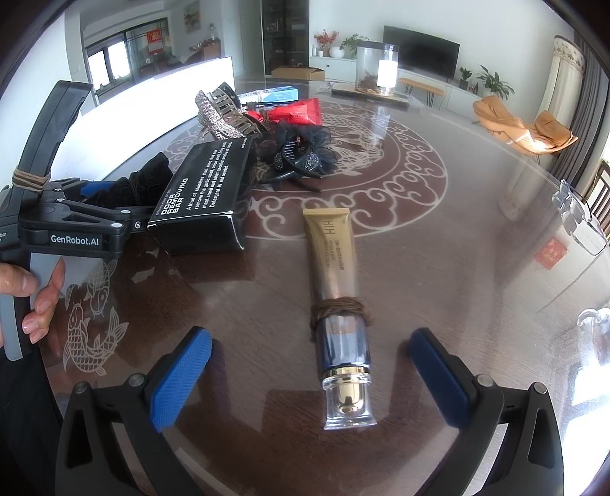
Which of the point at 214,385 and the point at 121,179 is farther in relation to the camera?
the point at 121,179

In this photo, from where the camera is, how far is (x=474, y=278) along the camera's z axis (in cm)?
13.5

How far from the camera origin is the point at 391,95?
0.370m

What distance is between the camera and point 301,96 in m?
0.373

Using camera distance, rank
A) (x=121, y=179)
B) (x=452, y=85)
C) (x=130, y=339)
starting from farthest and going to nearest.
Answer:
(x=452, y=85)
(x=121, y=179)
(x=130, y=339)

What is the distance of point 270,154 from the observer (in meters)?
0.209

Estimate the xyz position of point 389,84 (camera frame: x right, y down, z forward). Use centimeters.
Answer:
(16.2, -35.5, 34.8)

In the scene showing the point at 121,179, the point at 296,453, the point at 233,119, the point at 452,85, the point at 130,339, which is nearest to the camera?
the point at 296,453

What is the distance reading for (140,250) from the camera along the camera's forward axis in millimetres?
151

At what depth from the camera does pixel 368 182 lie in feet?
0.631

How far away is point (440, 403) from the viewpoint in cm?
6.9

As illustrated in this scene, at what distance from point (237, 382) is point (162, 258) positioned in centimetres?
10.4

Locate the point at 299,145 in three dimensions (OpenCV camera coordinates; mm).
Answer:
(-8, -104, 189)

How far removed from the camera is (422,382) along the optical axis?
0.324 feet

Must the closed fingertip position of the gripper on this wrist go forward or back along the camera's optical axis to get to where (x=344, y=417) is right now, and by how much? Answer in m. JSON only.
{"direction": "back", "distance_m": 0.055}

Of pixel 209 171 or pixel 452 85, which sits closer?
pixel 209 171

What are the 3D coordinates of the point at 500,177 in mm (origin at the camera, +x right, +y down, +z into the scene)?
(264, -117, 225)

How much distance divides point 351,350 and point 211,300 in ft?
0.279

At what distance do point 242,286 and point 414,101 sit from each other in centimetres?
50.0

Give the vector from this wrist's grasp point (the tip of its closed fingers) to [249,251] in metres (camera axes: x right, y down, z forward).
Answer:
(-0.039, -0.044, 0.019)

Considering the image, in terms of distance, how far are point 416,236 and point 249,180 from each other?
12.9 cm

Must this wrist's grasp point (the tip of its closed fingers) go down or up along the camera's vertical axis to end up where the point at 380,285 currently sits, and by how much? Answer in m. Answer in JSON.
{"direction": "up", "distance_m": 0.023}

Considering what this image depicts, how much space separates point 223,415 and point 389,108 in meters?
0.475

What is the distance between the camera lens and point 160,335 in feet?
0.371

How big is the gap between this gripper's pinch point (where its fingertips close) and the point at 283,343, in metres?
0.021

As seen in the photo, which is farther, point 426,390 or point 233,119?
point 233,119

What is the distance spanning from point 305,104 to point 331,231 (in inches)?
8.48
